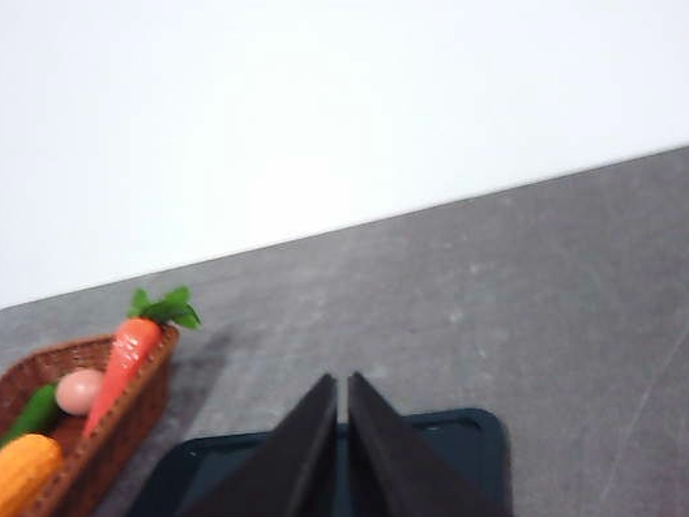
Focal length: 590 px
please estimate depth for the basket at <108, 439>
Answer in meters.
around 0.454 m

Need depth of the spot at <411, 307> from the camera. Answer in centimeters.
around 57.1 cm

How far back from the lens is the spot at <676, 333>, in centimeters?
around 41.8 cm

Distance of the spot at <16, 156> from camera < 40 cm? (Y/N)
N

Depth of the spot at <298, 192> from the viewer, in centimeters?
around 81.7 cm

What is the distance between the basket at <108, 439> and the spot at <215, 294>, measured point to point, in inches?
around 12.9 in

